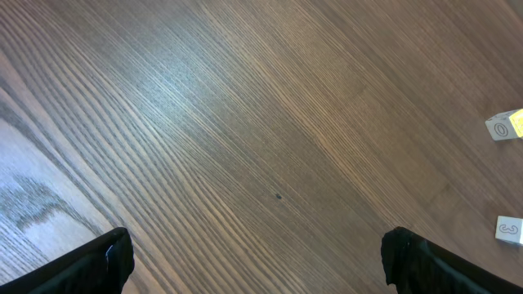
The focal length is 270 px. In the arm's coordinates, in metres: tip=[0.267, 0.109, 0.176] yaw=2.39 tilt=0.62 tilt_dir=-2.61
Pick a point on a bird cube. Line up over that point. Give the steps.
Bird cube: pixel (503, 123)
Going straight down, the gripper lands at: (224, 202)
Error right in the image: about 0.356 m
Error up in the image: about 0.101 m
Image right, in the arm's axes = (cos(yaw), sin(yaw)) = (cos(2.39), sin(2.39)) = (-0.731, 0.683)
Image up, in the arm's axes = (-sin(yaw), cos(yaw)) = (-0.683, -0.731)
Move = error right * image right + error up * image up = 0.356 * (-0.731, 0.683) + 0.101 * (-0.683, -0.731) = (-0.329, 0.169) m
New position = tip + move = (0.267, 0.109) + (-0.329, 0.169) = (-0.062, 0.278) m
Length of the move = sqrt((-0.329)^2 + 0.169^2) = 0.370 m
Lined up to begin with (within 0.02 m)? 0.370 >= 0.02, so no
